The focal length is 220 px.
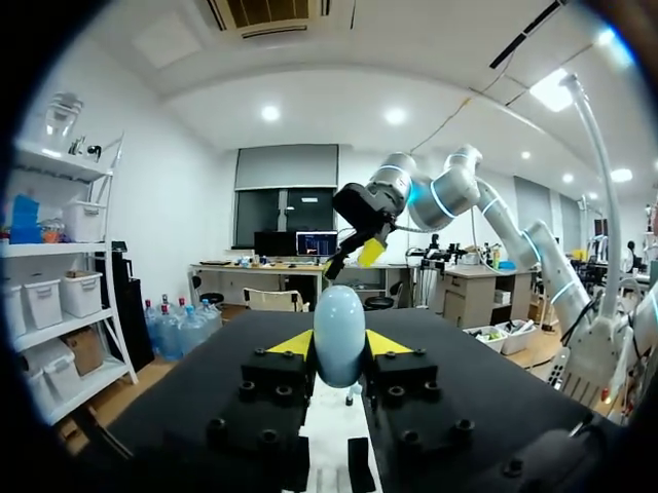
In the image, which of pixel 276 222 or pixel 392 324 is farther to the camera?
pixel 276 222

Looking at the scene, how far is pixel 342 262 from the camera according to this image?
15.49 inches

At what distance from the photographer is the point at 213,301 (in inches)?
77.22

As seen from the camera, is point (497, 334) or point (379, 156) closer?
point (497, 334)

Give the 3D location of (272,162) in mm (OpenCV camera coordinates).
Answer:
(-995, -1328, 2974)

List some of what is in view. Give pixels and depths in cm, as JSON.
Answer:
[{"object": "case", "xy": [339, 326], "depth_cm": 9.2}]

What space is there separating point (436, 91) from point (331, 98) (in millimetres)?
1044

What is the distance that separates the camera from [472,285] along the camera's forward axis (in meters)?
1.614

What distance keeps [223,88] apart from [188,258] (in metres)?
1.989

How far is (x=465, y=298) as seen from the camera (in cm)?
161.4

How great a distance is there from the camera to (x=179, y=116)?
5.248 feet

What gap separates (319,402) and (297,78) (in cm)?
213.3

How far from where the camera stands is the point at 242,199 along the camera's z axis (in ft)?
10.074

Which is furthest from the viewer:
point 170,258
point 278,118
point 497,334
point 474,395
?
point 278,118

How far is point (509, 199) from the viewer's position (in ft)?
9.719

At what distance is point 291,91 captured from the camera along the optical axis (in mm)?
1642

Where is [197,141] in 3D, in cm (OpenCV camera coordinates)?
(-186.2, -144.7, 214.2)

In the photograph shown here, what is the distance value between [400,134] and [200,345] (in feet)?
9.749
